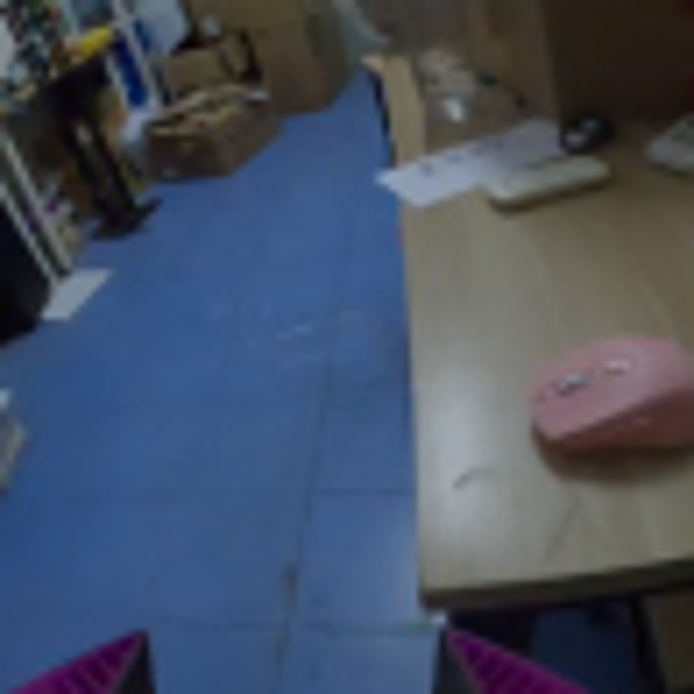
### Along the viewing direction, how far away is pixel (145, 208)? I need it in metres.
Approx. 2.513 metres

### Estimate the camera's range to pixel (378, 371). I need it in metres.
Approx. 1.477 metres

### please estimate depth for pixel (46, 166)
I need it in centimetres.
Approx. 252.9 centimetres

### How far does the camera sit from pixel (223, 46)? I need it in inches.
Approx. 112.4 inches

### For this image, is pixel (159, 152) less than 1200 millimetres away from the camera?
No

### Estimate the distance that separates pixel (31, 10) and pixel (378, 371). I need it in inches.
Approx. 84.7 inches

